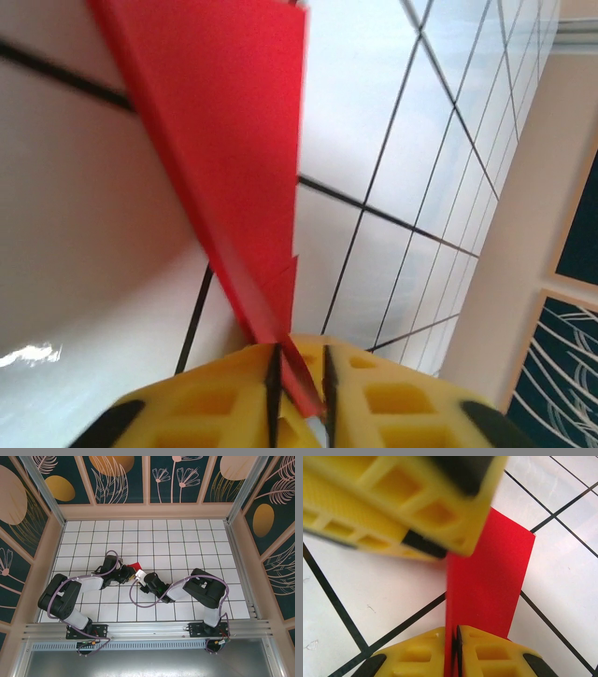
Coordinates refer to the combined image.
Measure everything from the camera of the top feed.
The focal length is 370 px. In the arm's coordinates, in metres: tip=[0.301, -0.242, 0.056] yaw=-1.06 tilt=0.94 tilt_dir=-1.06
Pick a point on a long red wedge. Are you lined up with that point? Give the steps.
Long red wedge: at (234, 140)
Where the gripper would land, going straight down: (185, 294)
Gap right in the image ≈ 0.024 m
Gap up in the image ≈ 0.046 m
Image right, in the arm's axes = (cos(yaw), sin(yaw)) = (cos(-1.06), sin(-1.06)) = (0.489, -0.872)
Image up, in the arm's axes = (-sin(yaw), cos(yaw)) = (0.872, 0.489)
Move = gap right × image right + gap up × image up = 0.024 × (0.489, -0.872) + 0.046 × (0.872, 0.489) = (0.052, 0.002) m
New position = tip + move = (0.301, -0.242) + (0.052, 0.002) = (0.353, -0.240) m
Distance to move = √(0.052² + 0.002²) = 0.052 m
Lined up (within 0.02 m)? 0.052 ≥ 0.02, so no
